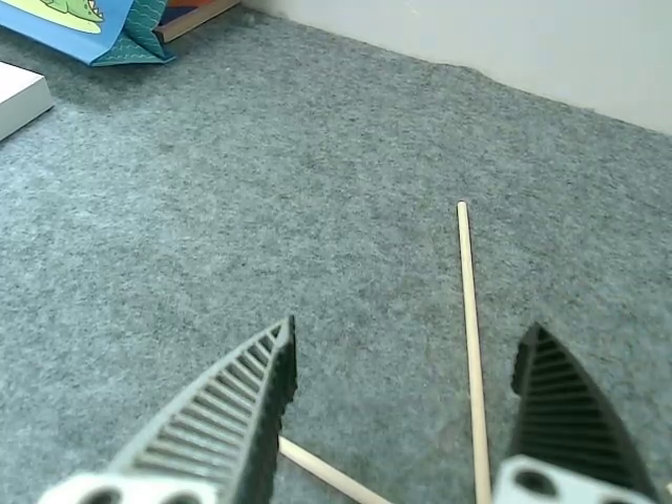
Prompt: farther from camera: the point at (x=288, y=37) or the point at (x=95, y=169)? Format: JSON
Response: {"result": "point at (x=288, y=37)"}

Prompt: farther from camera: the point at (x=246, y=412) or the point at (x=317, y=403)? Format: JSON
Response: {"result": "point at (x=317, y=403)"}

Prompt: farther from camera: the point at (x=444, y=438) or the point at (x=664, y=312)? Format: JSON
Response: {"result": "point at (x=664, y=312)"}

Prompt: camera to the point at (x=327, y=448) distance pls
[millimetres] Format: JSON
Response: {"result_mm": 193}

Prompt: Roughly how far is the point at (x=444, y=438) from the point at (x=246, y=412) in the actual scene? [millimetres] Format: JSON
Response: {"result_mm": 136}

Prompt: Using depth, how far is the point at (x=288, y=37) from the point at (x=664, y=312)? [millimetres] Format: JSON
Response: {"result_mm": 365}

